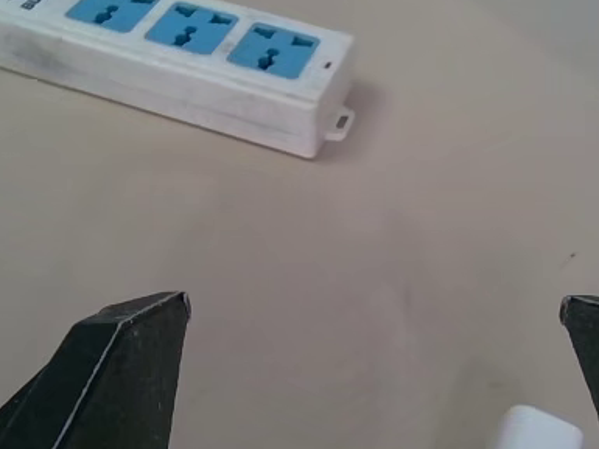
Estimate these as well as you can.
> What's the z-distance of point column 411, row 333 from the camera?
22.0 cm.
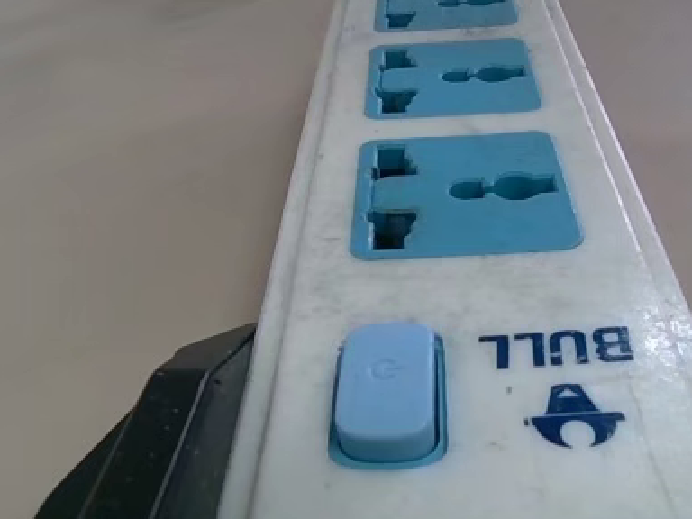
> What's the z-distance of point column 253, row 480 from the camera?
7.6 cm.
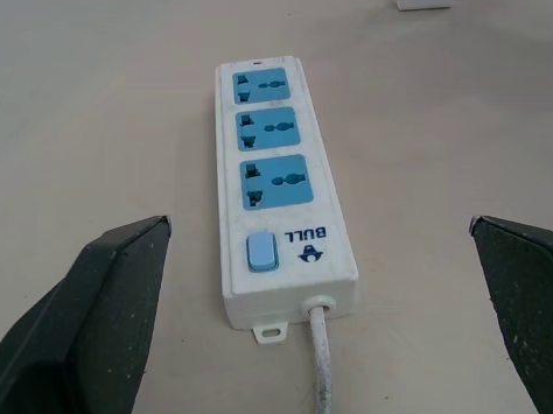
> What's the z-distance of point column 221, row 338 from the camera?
20.6 cm.
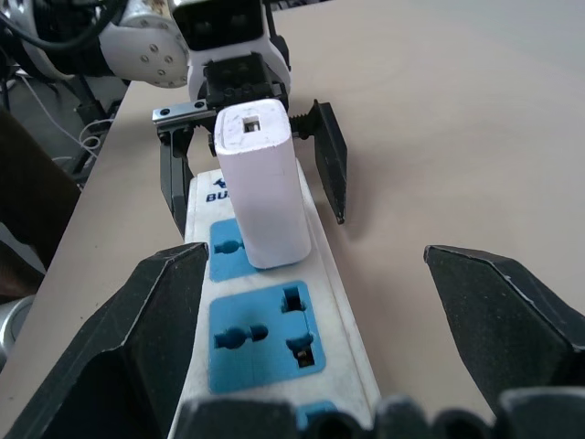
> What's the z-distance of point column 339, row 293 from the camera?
12.8 cm.
